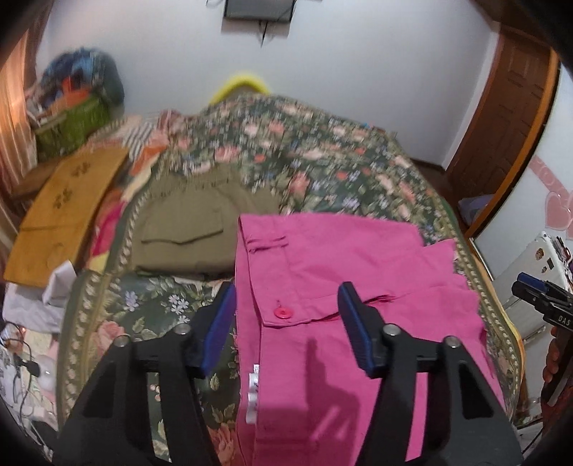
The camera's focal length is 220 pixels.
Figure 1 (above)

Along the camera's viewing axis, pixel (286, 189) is thirty-nine centimetres out.
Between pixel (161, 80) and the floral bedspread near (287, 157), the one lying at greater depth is pixel (161, 80).
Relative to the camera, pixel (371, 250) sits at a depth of thirty centimetres.
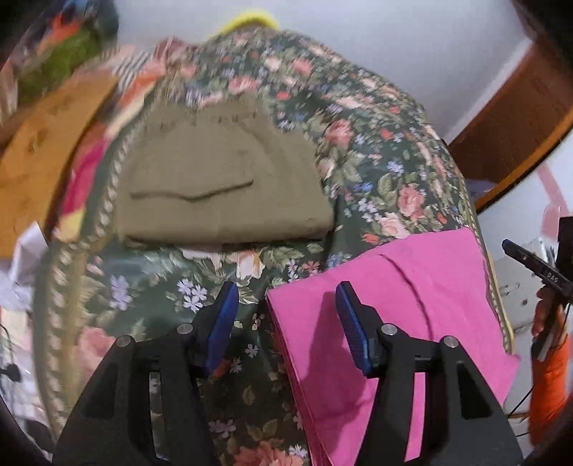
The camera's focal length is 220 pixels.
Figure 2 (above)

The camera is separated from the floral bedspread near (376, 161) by twenty-eight centimetres.
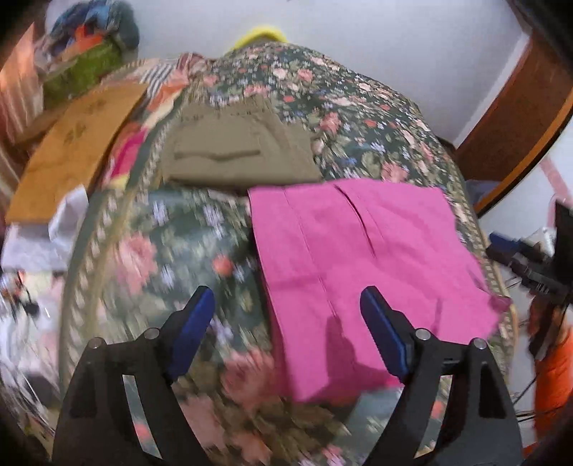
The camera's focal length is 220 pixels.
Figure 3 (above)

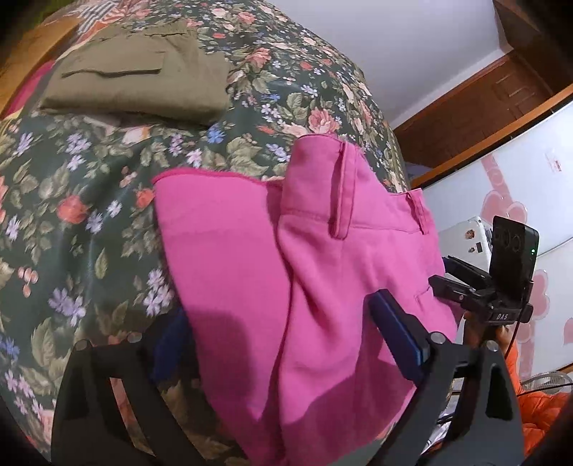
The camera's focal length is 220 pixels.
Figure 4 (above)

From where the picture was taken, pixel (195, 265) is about nine centimetres away.
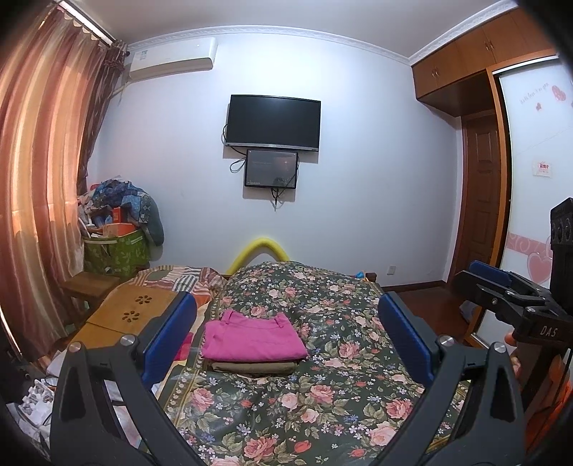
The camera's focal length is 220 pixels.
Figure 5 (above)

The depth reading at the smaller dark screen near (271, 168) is one hundred sixty-two centimetres.
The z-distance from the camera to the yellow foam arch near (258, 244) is one hundred seventy-seven centimetres.
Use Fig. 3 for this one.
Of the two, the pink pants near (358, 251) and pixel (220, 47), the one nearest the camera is the pink pants near (358, 251).
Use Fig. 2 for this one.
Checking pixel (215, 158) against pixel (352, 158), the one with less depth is pixel (215, 158).
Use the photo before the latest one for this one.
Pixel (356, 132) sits thirty-five centimetres from the camera.
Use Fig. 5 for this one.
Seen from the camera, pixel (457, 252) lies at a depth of one hundred ninety-five centimetres.
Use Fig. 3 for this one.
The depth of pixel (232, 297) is twenty centimetres.
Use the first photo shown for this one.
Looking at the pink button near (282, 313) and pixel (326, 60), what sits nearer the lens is the pink button near (282, 313).
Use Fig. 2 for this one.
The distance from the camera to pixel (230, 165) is twenty centimetres.
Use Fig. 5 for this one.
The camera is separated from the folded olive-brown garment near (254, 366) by forty-four centimetres.
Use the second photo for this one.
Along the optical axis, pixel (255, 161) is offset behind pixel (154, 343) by fifteen centimetres.
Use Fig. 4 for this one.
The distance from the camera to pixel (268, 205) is twelve centimetres.
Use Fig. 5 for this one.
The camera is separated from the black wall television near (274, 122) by one hundred fifty-five centimetres.
